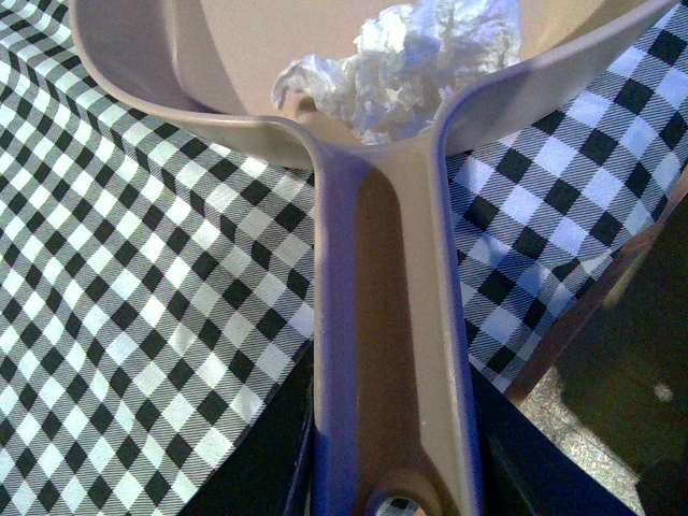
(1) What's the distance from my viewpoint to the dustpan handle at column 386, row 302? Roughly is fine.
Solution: 9 cm
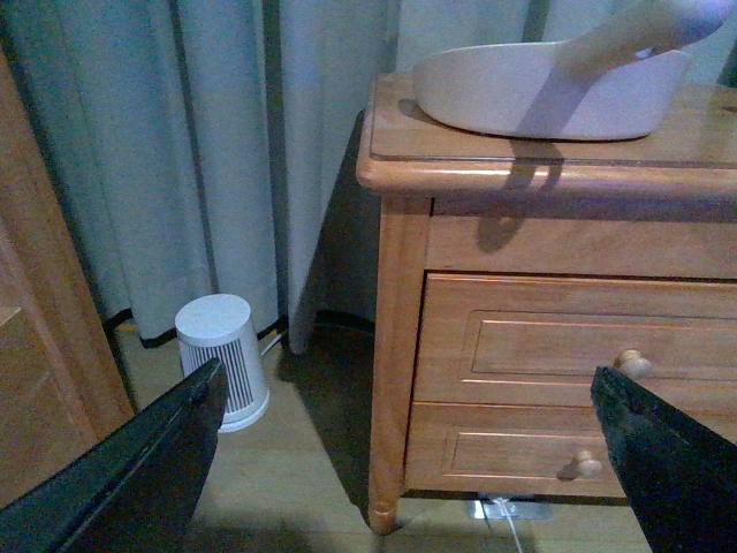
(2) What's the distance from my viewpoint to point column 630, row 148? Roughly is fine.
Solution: 34 cm
